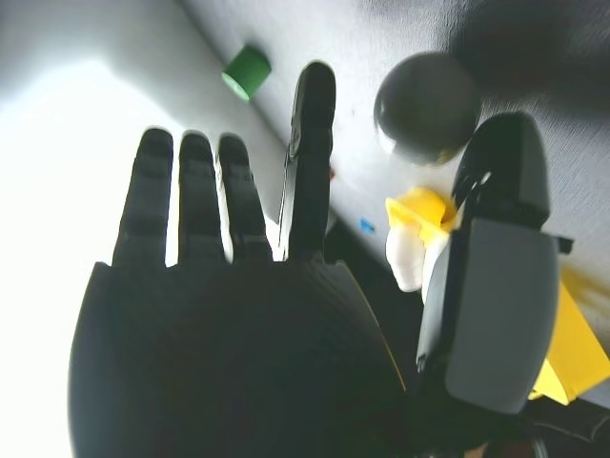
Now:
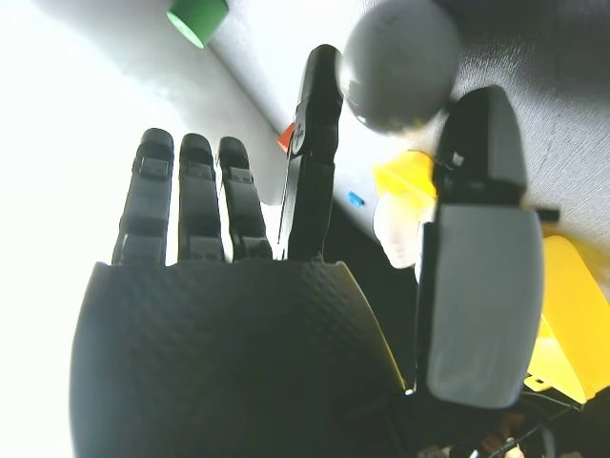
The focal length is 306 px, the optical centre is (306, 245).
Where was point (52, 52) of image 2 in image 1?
[115, 96]
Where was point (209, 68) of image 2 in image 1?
[242, 110]
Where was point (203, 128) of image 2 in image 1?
hidden
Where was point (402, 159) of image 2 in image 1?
[412, 194]
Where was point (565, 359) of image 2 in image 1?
[550, 366]
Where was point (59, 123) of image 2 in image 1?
[112, 154]
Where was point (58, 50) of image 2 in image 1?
[120, 94]
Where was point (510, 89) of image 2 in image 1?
hidden
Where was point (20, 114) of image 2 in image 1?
[81, 146]
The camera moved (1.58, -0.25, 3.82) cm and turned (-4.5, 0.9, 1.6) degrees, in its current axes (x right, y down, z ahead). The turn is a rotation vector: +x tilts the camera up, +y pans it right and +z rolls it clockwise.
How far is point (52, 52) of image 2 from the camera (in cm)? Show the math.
Match in image 1: (115, 96)
Lens distortion: too large to triangulate
Depth ≈ 24.8 cm
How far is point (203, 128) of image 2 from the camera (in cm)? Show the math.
Match in image 1: hidden, so can't triangulate
Depth ≈ 38.2 cm
